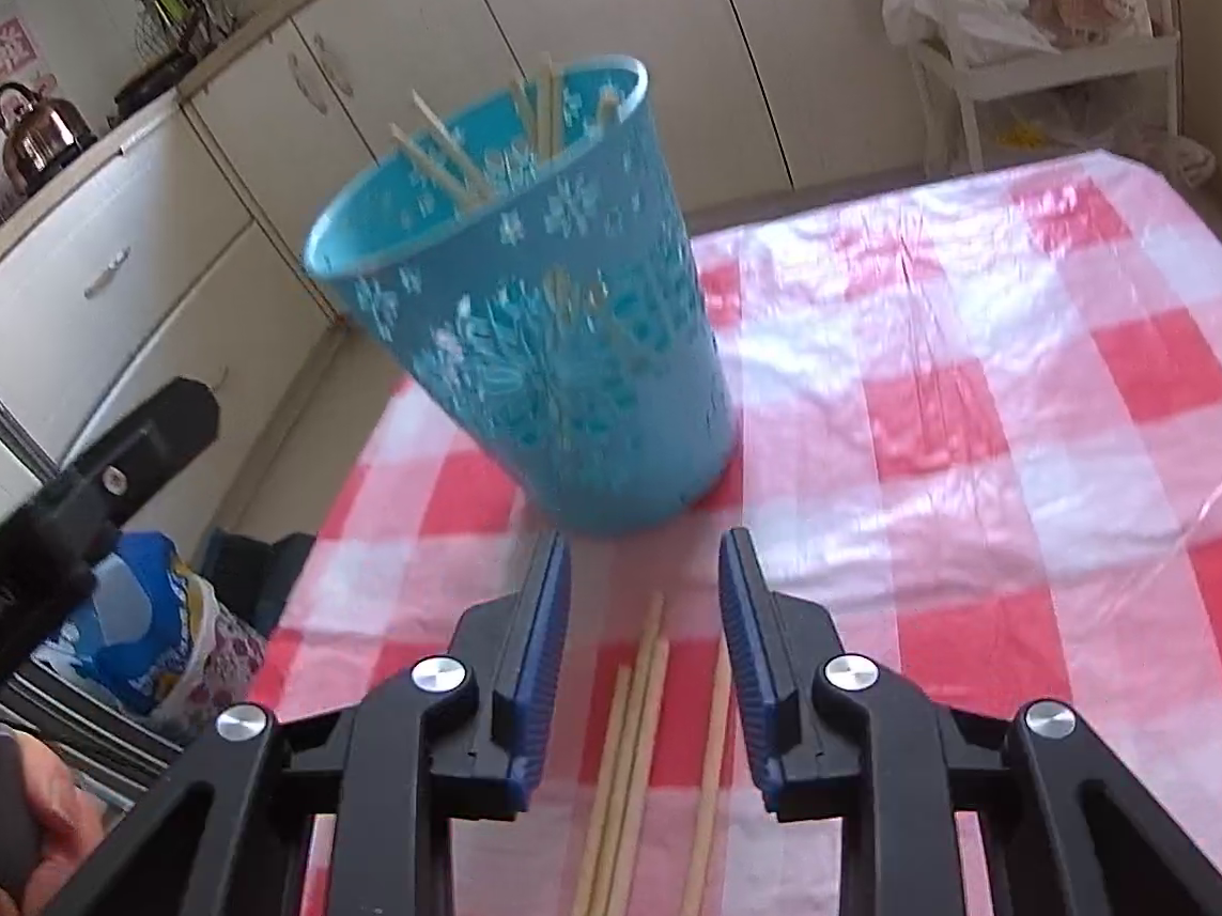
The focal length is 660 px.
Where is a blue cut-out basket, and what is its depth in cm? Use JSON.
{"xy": [548, 319], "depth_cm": 18.6}
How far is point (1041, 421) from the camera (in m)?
0.226
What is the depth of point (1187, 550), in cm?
16.3
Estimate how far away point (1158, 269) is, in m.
0.243
